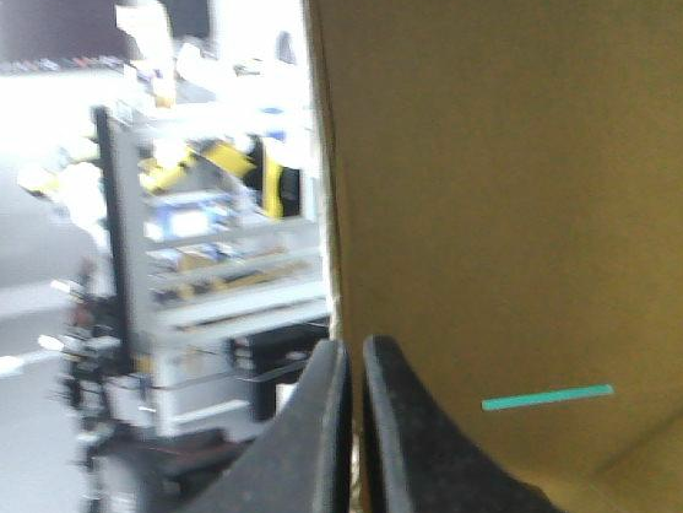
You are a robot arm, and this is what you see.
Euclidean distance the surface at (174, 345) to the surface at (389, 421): 6.9 ft
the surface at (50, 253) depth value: 14.2 ft
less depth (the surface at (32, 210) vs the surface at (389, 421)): the surface at (389, 421)
